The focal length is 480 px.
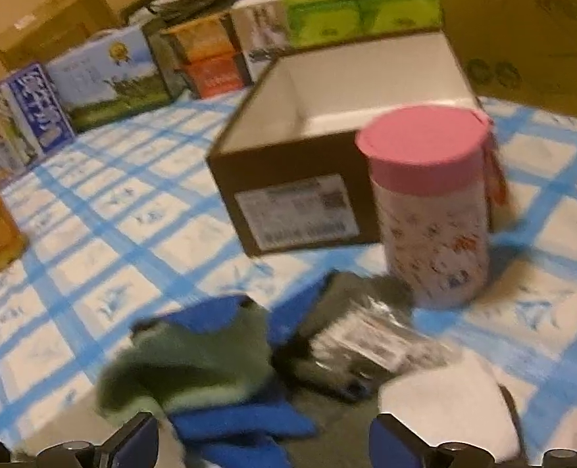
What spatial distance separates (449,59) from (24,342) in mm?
616

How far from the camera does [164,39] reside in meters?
0.988

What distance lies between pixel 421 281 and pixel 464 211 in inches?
2.66

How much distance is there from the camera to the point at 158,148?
0.848m

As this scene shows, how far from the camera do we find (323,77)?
2.334ft

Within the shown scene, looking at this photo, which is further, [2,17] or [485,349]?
[2,17]

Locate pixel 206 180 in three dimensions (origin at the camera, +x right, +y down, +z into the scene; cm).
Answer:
(-11.3, -7.6, 67.9)

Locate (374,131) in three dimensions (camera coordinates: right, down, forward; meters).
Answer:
(0.062, -0.075, 0.350)

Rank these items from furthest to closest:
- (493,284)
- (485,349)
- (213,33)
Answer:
(213,33) → (493,284) → (485,349)

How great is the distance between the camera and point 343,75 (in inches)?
27.64

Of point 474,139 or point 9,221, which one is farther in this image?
point 9,221

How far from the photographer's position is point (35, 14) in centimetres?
147.1

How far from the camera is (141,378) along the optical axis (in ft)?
0.993

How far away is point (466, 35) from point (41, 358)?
685mm

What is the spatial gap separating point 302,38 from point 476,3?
30.8 centimetres

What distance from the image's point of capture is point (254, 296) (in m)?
0.446

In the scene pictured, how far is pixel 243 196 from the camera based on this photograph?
455mm

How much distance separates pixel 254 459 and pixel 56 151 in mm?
1017

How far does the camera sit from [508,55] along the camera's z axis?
598 millimetres

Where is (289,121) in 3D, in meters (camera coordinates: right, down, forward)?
(0.002, -0.161, 0.688)

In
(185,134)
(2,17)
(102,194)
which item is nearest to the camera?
(102,194)

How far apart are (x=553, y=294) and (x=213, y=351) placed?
0.868ft

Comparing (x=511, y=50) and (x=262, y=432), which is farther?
(x=511, y=50)
